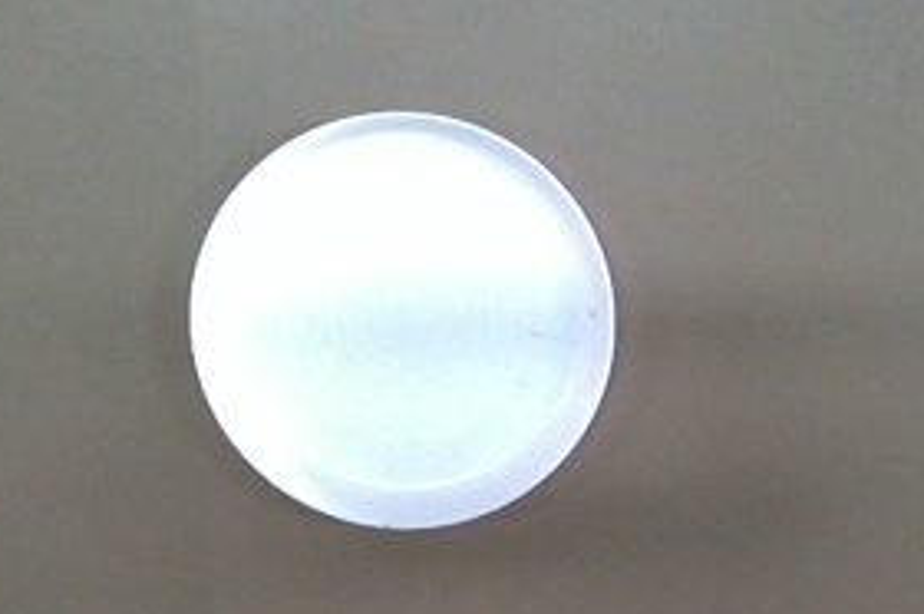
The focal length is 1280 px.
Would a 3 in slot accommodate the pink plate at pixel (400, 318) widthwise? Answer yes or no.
no
